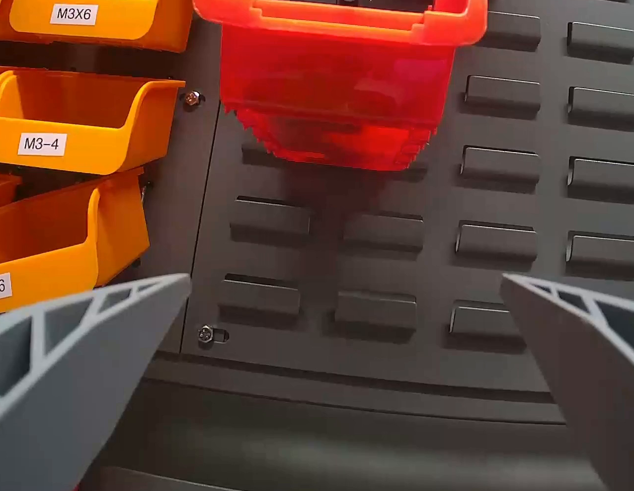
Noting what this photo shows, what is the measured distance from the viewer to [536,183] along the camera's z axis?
30.5 centimetres

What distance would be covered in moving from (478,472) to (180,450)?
185 mm

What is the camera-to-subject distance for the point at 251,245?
316 mm

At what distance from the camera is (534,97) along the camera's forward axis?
0.306 meters

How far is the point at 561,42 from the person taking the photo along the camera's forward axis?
0.306m

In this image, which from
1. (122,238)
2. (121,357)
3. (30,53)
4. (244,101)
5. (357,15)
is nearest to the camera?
(121,357)

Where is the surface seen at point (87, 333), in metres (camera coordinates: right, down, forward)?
(-0.037, 0.015, 0.080)

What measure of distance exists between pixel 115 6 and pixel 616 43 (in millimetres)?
336

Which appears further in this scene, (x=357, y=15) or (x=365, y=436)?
(x=365, y=436)

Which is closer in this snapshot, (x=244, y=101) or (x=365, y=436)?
(x=244, y=101)

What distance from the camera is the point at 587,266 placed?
30.2 centimetres

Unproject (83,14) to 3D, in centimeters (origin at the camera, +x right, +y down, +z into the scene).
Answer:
(-13.2, -12.5, 24.5)

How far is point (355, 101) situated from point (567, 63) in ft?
0.733

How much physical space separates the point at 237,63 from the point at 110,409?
4.82 inches

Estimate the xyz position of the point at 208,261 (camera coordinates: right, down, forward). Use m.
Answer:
(-0.070, 0.012, 0.318)

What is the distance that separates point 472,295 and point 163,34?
0.813ft

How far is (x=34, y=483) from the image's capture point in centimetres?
7.1

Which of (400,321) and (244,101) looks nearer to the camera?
(244,101)

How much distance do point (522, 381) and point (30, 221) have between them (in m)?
0.330

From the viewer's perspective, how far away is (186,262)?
1.046 feet

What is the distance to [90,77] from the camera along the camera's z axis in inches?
11.96

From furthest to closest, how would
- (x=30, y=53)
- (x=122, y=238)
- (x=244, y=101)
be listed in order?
1. (x=30, y=53)
2. (x=122, y=238)
3. (x=244, y=101)

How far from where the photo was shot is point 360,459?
0.308 meters
